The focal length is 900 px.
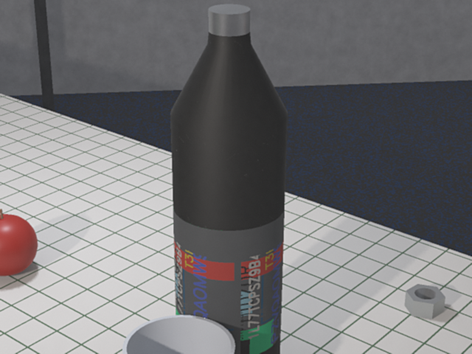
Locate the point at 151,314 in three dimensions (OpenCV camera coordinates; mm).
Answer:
(-79, 129, 850)

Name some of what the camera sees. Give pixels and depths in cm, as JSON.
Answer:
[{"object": "bottle", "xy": [230, 188], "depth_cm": 65.7}]

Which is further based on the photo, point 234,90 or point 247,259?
point 247,259

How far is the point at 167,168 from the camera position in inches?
45.66

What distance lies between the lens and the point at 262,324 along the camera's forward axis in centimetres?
71.6

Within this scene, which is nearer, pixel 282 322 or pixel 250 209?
pixel 250 209

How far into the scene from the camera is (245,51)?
0.65m

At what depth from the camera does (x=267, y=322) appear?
0.72 meters

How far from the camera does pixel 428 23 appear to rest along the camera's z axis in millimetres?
4322

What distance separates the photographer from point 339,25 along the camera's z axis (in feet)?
14.01

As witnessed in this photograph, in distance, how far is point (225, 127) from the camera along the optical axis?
0.64 metres

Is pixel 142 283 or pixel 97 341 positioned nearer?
pixel 97 341

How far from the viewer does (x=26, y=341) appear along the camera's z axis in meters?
0.81

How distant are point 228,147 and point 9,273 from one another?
1.157ft

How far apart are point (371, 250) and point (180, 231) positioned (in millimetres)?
331

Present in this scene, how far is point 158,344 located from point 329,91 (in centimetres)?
366.2

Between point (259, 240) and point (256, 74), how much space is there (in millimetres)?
126

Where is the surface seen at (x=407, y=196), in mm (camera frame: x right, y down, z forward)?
(615, 70, 3245)
